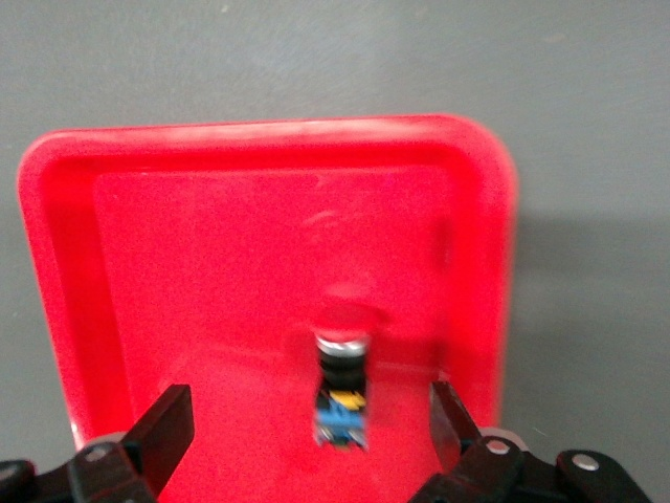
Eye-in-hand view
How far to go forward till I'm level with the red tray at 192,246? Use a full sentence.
The forward offset of the red tray at 192,246 from the gripper's fingertips along the gripper's axis is 9.2 cm.
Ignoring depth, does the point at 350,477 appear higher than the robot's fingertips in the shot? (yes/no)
No.
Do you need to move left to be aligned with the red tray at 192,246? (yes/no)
yes
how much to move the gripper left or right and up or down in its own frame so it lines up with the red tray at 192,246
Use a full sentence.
The alignment correction needed for the red tray at 192,246 in the gripper's frame is 8.0 cm left and 6.0 cm up.
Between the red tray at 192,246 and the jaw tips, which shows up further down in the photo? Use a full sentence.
In the photo, the jaw tips appear further down.
